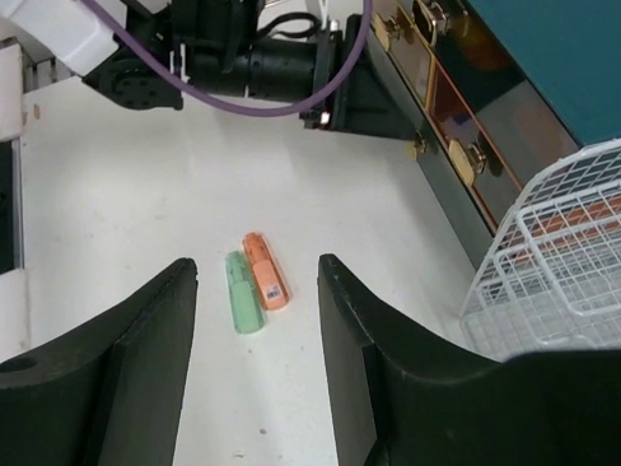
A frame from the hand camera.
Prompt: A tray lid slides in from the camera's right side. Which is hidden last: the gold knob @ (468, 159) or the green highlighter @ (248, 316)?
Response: the green highlighter

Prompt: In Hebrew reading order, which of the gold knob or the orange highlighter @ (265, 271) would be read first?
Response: the gold knob

